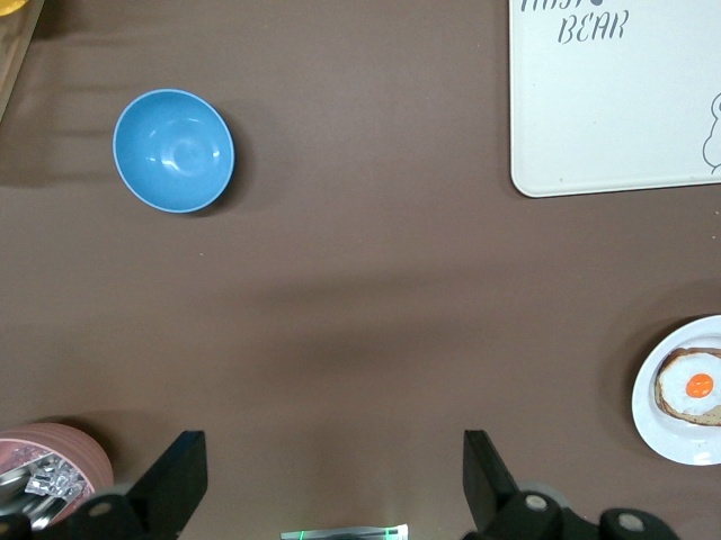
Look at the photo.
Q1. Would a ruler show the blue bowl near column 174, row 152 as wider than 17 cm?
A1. No

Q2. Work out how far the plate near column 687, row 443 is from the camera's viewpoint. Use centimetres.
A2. 60.7 cm

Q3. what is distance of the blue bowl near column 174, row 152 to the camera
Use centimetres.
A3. 52.2 cm

